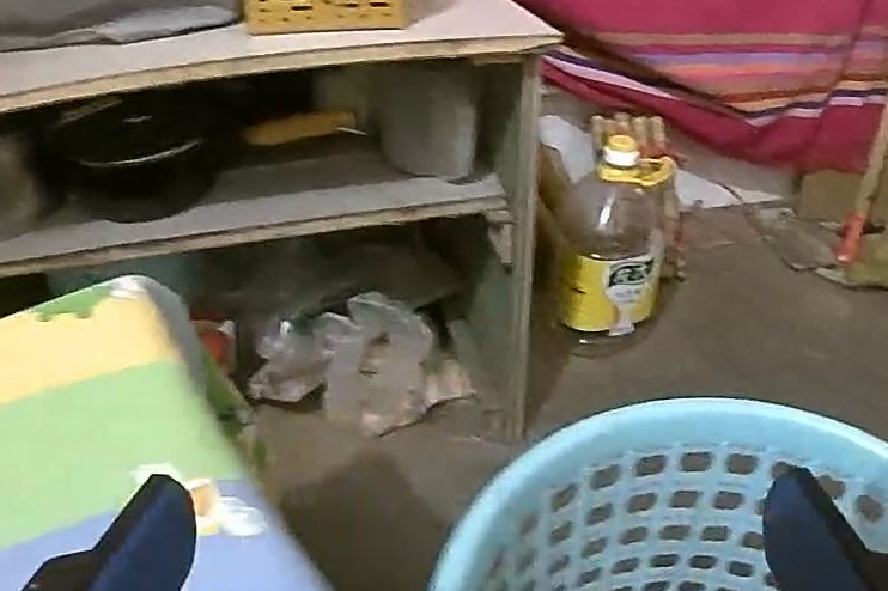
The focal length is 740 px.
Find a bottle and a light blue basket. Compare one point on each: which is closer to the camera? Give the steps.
Bottle: pixel (610, 261), depth ≈ 104.5 cm
Light blue basket: pixel (610, 553), depth ≈ 35.0 cm
Comparison: 35.0 < 104.5
Closer to the camera: light blue basket
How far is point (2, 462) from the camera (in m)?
0.296
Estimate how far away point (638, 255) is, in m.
1.067
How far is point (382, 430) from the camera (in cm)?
98.4
